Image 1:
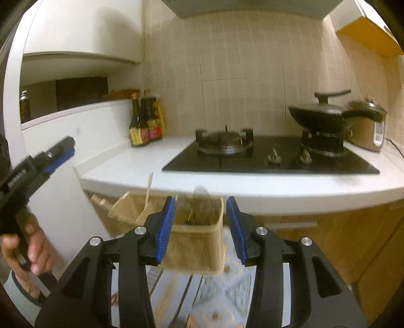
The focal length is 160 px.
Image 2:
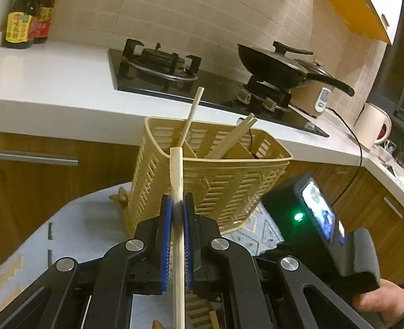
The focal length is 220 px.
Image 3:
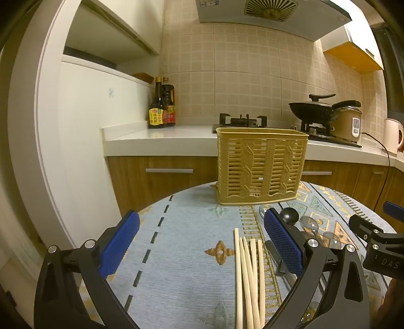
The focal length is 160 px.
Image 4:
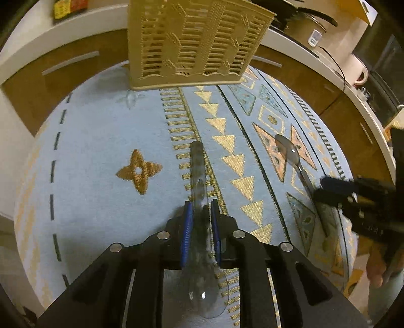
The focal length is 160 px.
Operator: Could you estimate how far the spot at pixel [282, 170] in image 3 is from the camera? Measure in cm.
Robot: ~27.2 cm
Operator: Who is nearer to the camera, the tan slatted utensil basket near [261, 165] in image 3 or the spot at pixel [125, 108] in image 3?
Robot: the tan slatted utensil basket near [261, 165] in image 3
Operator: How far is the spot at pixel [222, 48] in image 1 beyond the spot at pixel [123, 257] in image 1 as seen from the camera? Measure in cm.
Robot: ~60.1 cm
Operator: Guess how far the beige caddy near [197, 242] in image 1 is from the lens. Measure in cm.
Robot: ~19.1 cm
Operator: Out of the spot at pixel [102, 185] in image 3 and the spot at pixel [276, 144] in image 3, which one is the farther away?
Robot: the spot at pixel [102, 185] in image 3
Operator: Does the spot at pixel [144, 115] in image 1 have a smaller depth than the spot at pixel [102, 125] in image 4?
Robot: no
